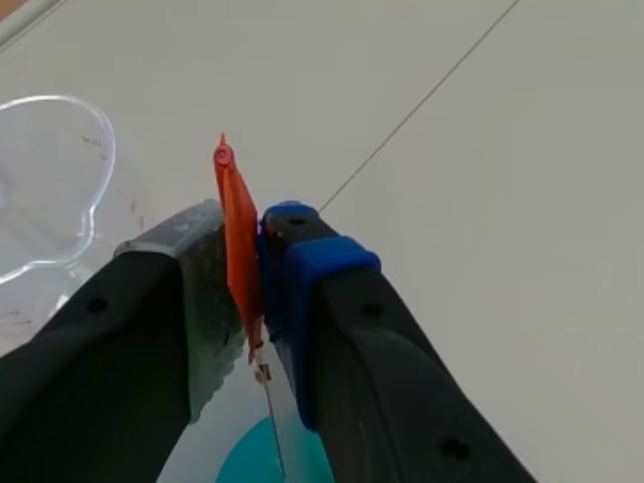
Pixel (428, 192) or pixel (41, 292), which one's closer? Tell me briefly.
I'd say pixel (41, 292).
Measure how far pixel (453, 79) and pixel (595, 244) are from each other. Report lengths in cm. Tell me briefly.
My estimate is 11.8 centimetres.
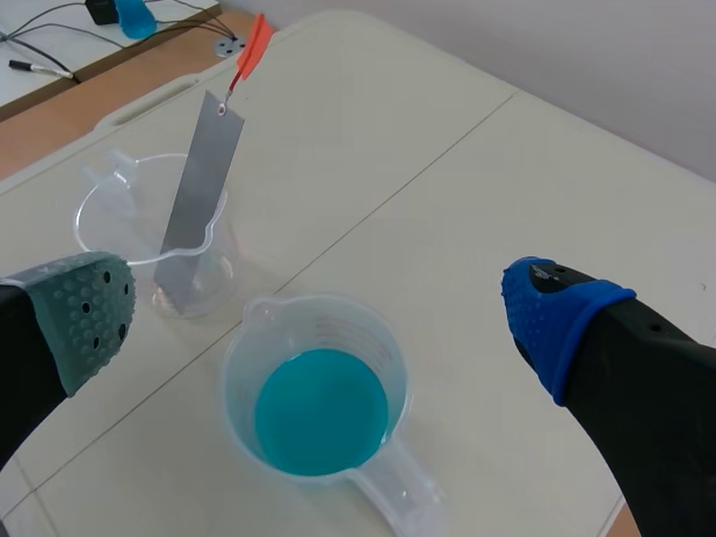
Pixel (634, 101) or pixel (333, 200), which one's closer? Tell me briefly.
I'd say pixel (333, 200).
Measure how far pixel (526, 100) and pixel (331, 260) are from each other. Report lengths in cm. Tell me briefly.
My estimate is 28.0 centimetres.
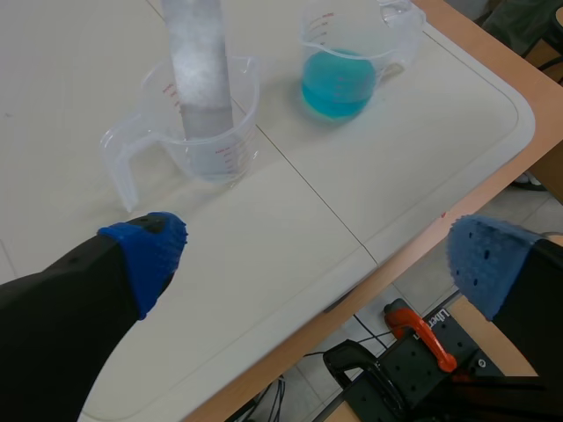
Pixel (437, 24) or pixel (10, 157), which one's closer? Tell me briefly.
I'd say pixel (10, 157).
Measure how far pixel (489, 383) and pixel (177, 309) are from each other. Report lengths in cm. Tell me briefly.
My estimate is 36.2 centimetres.
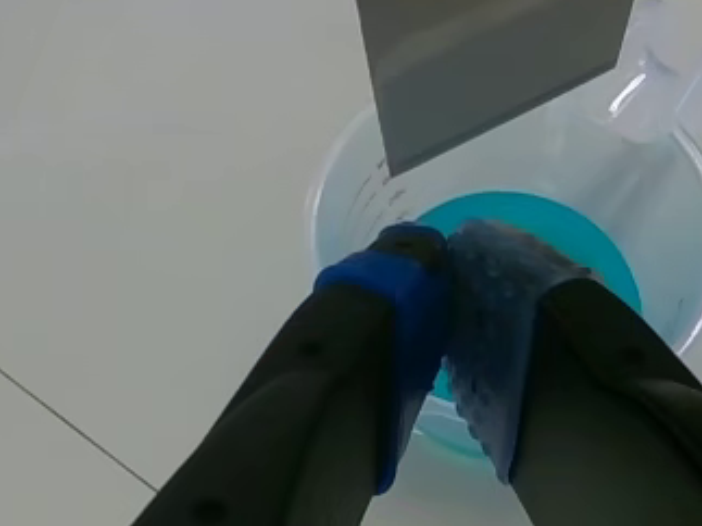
Pixel (198, 5) or pixel (272, 290), which one's closer? Tell me briefly.
I'd say pixel (272, 290).
Measure how far pixel (444, 285) and pixel (198, 5) are from each other. Report lengths in cm. Tell me briefly.
My estimate is 26.8 centimetres.
